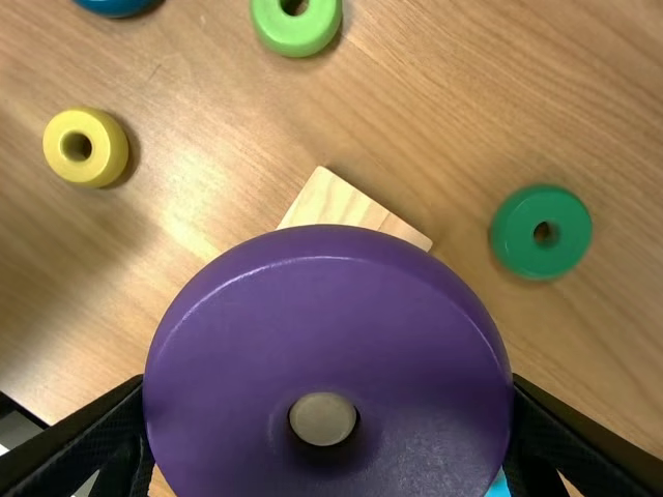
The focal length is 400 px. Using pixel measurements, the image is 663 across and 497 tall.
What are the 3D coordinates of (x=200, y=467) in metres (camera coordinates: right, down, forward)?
(-0.025, 0.044, 0.081)

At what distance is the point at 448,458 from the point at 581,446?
27mm

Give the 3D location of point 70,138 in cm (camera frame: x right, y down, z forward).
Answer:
(-15.6, -6.9, 24.4)

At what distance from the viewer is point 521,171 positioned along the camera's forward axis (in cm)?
25.1

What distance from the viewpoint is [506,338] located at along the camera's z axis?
0.269 m

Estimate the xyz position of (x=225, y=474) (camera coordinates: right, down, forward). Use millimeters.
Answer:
(-20, 46, 81)

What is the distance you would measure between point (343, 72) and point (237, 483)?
0.755ft

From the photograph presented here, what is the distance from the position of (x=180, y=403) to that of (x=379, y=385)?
0.127 feet

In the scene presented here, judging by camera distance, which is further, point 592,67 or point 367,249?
point 592,67

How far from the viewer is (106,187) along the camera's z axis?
265mm

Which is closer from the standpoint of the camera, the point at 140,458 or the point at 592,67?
the point at 140,458

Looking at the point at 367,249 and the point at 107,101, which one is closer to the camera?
the point at 367,249

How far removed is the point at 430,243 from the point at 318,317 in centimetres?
18.2

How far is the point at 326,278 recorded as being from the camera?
0.072m

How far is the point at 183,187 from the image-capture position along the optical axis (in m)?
0.263

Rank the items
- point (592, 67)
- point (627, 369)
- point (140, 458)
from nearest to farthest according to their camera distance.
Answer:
point (140, 458) < point (592, 67) < point (627, 369)

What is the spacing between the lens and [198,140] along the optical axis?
0.258 metres

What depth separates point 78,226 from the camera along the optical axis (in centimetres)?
27.0

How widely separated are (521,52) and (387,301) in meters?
0.237

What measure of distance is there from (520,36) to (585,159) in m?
0.086

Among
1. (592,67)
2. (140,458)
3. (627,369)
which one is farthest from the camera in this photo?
(627,369)

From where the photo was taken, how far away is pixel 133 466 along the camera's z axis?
68 mm

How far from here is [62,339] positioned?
0.930 ft
